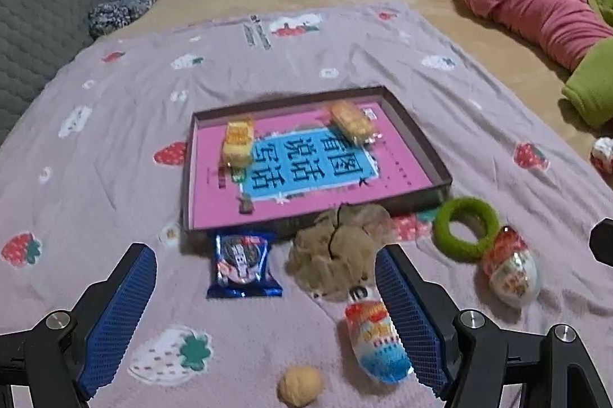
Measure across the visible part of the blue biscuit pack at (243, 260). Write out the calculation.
Physical size ≈ 6.4 cm
Opposite edges: (243, 233), (245, 298)
Apparent size = √((245 - 243)² + (298 - 233)²) = 65 px
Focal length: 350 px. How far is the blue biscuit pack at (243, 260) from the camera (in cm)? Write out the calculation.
Depth = focal length × physical size / apparent size = 350 × 6.4 / 65 = 34.5 cm
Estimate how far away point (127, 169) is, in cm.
47.3
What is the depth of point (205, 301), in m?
0.309
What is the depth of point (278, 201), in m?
0.407
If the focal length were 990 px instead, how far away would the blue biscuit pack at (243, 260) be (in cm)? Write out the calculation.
Depth = focal length × physical size / apparent size = 990 × 6.4 / 65 = 97.5 cm
